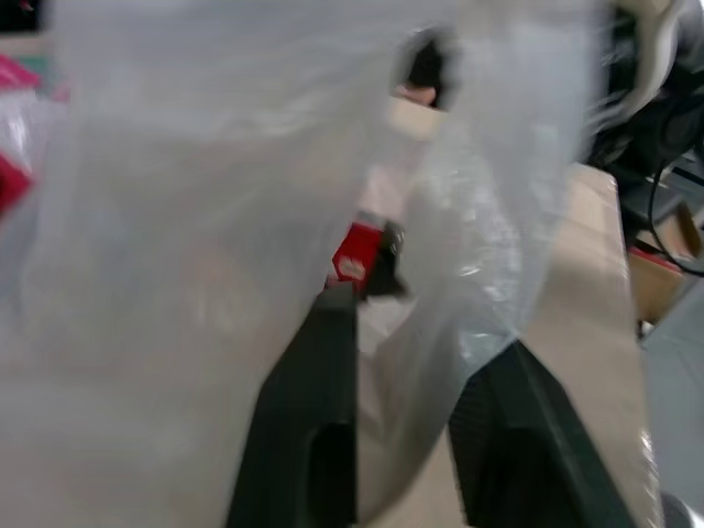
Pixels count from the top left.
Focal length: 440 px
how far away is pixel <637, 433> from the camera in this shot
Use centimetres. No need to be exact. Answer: Roughly 25 cm from the viewpoint.
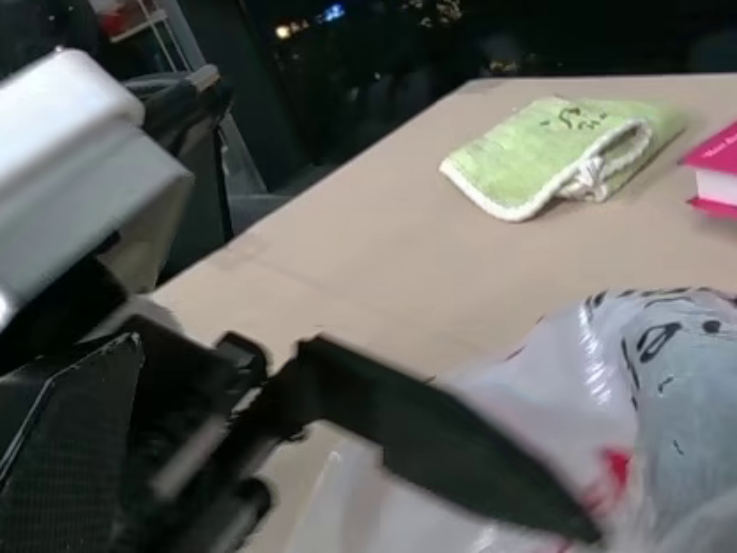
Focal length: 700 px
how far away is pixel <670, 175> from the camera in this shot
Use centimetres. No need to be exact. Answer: Roughly 51 cm from the viewpoint.
